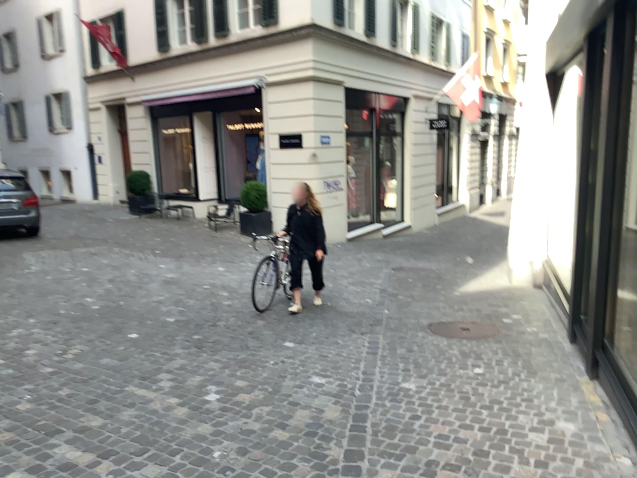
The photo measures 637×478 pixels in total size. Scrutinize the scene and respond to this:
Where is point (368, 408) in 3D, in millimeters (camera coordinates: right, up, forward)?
(369, -1131, 3525)

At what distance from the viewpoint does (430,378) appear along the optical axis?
13.2 feet

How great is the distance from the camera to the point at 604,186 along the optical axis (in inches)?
145

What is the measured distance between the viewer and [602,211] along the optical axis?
12.2 feet

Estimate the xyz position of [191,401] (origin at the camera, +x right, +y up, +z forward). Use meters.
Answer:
(-0.83, -1.10, 3.60)

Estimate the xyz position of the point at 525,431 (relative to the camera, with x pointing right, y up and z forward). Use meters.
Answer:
(1.24, -1.12, 3.08)

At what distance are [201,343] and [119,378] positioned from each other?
101 cm

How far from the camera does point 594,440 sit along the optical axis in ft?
9.66

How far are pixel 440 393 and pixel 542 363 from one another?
1.05 meters

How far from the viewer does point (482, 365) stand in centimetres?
422

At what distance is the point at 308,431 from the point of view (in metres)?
3.19

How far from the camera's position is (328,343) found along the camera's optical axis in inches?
197

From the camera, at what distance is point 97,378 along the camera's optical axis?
3.95 m

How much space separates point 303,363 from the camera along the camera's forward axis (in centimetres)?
443

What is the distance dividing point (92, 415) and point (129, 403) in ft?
0.87
